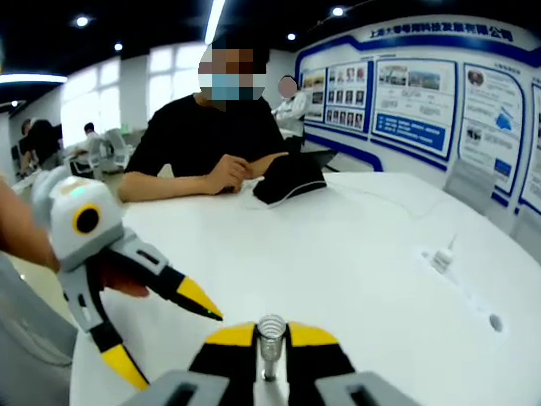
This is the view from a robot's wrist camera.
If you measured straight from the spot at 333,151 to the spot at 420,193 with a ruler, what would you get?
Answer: It comes to 1.4 feet.
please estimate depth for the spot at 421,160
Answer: 5.9 feet, roughly.
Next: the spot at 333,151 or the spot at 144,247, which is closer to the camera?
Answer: The spot at 144,247.
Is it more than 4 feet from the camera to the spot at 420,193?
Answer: No
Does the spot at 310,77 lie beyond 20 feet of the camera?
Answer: No
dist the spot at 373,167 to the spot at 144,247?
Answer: Around 9.4 feet.
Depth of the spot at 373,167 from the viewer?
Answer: About 8.4 feet from the camera.
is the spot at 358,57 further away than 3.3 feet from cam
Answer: Yes
